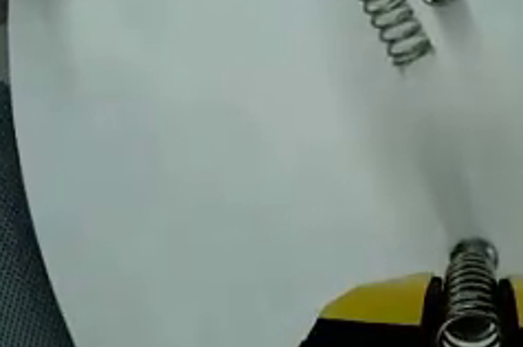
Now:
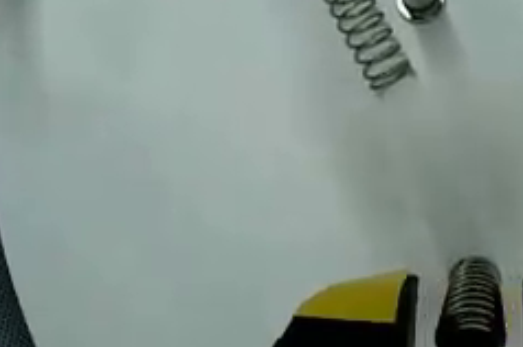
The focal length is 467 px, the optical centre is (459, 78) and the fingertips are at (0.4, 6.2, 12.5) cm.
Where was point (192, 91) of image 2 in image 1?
[222, 70]
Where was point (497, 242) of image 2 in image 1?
[507, 224]
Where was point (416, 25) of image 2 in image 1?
[435, 7]
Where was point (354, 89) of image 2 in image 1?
[378, 65]
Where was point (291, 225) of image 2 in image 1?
[317, 201]
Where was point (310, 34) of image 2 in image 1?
[337, 15]
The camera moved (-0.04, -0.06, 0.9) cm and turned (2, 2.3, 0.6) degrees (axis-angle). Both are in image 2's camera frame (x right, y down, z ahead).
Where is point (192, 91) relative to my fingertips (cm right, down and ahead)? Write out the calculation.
Same point in image 1: (222, 70)
Lens distortion: too large to triangulate
Estimated depth: about 15.6 cm
Right of the camera: about -10.1 cm
Down from the camera: about 0.5 cm
Offset = (right, down, depth) - fingertips = (-10.1, 0.5, 15.6) - (0.4, 6.2, 12.5) = (-10.5, -5.7, 3.1) cm
Between the fingers? no
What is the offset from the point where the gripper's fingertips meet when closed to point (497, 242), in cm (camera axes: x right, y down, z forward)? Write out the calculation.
Same point in image 1: (507, 224)
Lens distortion: small
Corrected for the turn = (507, 224) rotated by (-2, -2.3, -0.6) degrees = (490, 241)
Disparity in x = 490 - 497 = -7 px, too small to triangulate
Estimated depth: about 14.3 cm
Right of the camera: about 1.2 cm
Down from the camera: about 5.3 cm
Offset = (right, down, depth) - fingertips = (1.2, 5.3, 14.3) - (0.4, 6.2, 12.5) = (0.8, -0.9, 1.8) cm
Between the fingers? no
